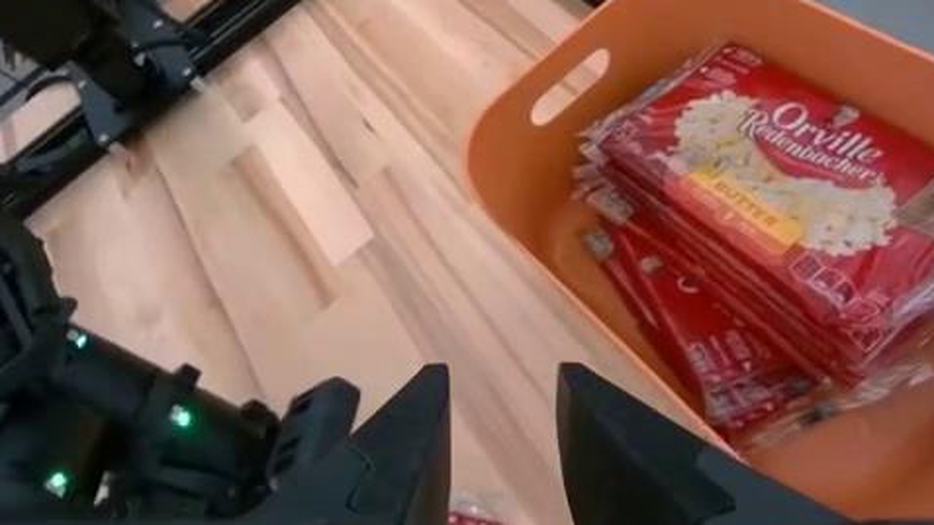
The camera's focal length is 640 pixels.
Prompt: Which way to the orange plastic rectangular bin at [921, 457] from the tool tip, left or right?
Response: right

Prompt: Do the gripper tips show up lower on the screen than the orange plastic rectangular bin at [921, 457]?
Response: no

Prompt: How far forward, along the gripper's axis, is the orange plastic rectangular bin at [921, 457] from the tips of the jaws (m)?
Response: 0.16 m

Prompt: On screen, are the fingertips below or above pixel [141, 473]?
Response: above

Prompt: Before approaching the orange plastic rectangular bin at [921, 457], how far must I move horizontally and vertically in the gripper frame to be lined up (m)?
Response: right by 0.22 m, down by 0.13 m

